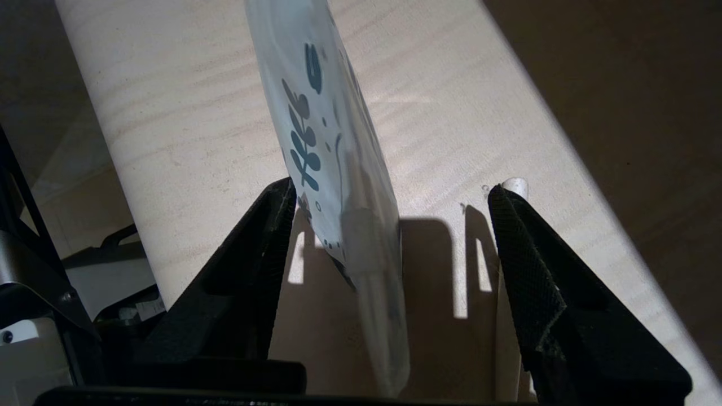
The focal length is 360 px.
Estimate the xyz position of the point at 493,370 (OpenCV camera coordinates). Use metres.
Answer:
(0.054, 0.069, 0.151)

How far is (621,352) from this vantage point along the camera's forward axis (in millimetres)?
64

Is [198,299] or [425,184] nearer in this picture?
[198,299]

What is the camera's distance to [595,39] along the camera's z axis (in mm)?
175

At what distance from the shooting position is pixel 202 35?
0.186 metres

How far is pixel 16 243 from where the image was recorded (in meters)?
0.315

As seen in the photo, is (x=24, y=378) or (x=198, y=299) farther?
(x=24, y=378)

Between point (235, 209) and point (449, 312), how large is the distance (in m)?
0.107

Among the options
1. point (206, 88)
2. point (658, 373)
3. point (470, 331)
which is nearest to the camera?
point (658, 373)

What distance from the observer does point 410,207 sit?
16.5cm

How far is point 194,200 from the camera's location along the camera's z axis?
170 millimetres

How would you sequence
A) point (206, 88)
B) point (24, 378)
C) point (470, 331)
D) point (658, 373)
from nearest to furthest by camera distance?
1. point (658, 373)
2. point (470, 331)
3. point (206, 88)
4. point (24, 378)

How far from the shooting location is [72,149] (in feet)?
3.417

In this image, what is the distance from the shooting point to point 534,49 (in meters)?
0.176

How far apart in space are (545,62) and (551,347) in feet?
0.480

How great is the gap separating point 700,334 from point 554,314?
122 millimetres

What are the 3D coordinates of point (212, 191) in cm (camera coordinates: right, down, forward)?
(-7.2, -0.6, 17.0)

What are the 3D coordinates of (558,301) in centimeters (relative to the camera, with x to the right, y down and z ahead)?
(4.1, 2.1, 7.7)

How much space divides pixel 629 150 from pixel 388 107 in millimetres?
112

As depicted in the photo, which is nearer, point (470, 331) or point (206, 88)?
point (470, 331)

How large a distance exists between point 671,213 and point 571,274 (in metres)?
0.116

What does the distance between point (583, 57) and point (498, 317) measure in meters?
0.130

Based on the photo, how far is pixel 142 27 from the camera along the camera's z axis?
19.2cm
